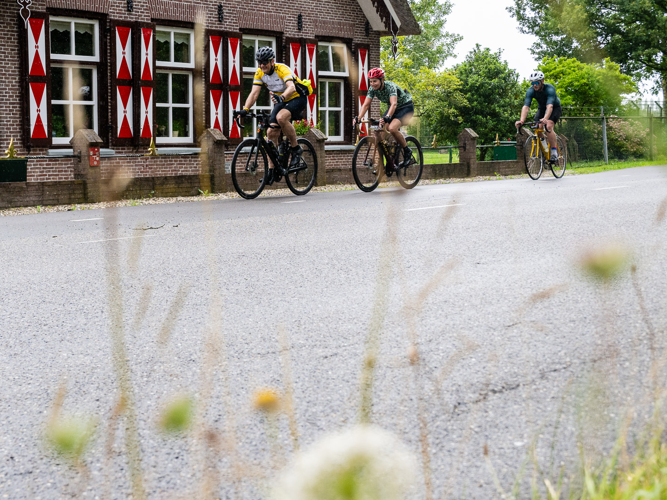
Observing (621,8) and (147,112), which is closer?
(621,8)

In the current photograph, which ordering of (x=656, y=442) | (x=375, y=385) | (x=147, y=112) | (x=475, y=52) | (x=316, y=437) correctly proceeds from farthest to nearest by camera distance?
1. (x=475, y=52)
2. (x=147, y=112)
3. (x=375, y=385)
4. (x=316, y=437)
5. (x=656, y=442)

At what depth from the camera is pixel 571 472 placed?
2646 millimetres

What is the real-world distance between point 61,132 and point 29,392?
579 inches

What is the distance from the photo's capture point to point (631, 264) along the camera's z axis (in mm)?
1858

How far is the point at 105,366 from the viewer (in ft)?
13.0

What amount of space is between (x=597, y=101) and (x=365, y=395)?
21.5 inches

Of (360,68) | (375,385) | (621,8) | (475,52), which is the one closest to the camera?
(621,8)

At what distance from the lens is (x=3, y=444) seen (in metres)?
2.97

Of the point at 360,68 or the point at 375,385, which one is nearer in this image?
the point at 375,385

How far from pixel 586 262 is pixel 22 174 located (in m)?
13.9

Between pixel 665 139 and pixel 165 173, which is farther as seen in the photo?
pixel 165 173

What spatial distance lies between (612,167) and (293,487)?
24.2m

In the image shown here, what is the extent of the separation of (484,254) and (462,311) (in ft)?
7.24

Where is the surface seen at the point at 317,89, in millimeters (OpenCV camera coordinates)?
(-360, -3557, 22381)

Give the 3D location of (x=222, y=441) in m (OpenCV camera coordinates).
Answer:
(-0.33, 0.57, 3.03)

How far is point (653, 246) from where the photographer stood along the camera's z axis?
7.28 metres

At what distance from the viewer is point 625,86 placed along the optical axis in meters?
1.29

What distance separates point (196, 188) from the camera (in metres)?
16.1

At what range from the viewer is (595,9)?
1.30 meters

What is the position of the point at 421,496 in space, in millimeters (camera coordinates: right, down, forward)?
(217, 608, 2514)

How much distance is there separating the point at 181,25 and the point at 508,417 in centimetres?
1704

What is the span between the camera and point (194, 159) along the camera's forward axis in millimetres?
19567
